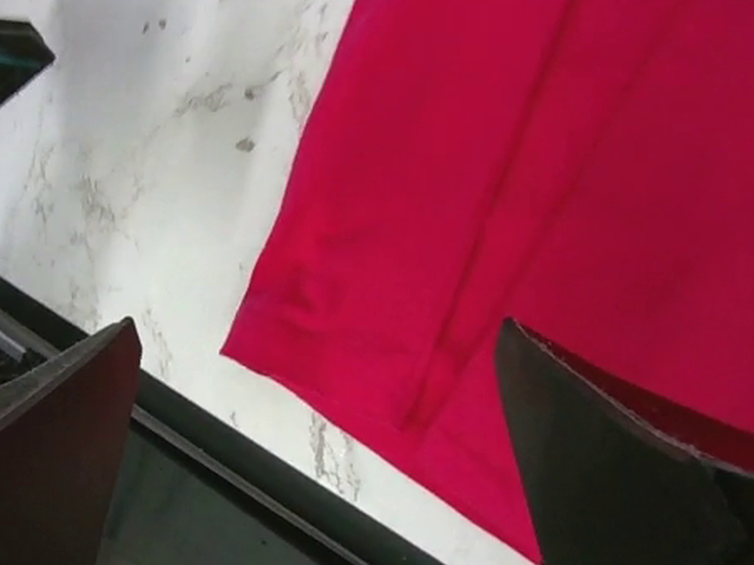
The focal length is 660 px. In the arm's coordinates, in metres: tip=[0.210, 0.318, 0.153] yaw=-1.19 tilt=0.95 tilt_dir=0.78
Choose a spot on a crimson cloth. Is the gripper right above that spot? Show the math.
Crimson cloth: at (584, 127)
Spot straight below the gripper: (475, 291)
Error right in the image ~ 0.042 m
Error up in the image ~ 0.064 m
Image right, in the arm's axes = (cos(yaw), sin(yaw)) = (cos(-1.19), sin(-1.19)) = (0.372, -0.928)
Image up, in the arm's axes = (-sin(yaw), cos(yaw)) = (0.928, 0.372)
Move = error right * image right + error up * image up = 0.042 * (0.372, -0.928) + 0.064 * (0.928, 0.372) = (0.075, -0.015) m
Goal = tip + move = (0.210, 0.318) + (0.075, -0.015) = (0.285, 0.303) m
Distance to move = sqrt(0.075**2 + (-0.015)**2) = 0.076 m
Lined up (within 0.02 m)? 0.076 >= 0.02, so no
